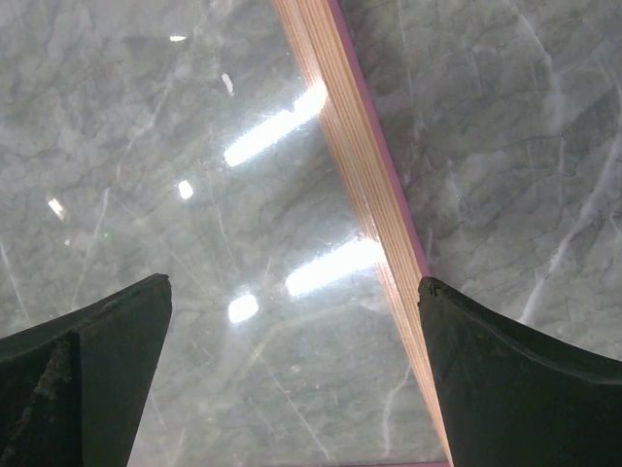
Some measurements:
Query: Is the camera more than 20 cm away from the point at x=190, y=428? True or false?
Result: True.
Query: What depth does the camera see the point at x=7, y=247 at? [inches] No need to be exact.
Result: Roughly 9 in.
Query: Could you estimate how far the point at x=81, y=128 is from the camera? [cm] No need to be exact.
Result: Roughly 19 cm.
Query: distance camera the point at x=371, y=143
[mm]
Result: Roughly 154 mm.
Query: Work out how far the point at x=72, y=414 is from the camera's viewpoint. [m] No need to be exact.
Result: Roughly 0.09 m.
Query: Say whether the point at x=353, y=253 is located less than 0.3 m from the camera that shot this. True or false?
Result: True.
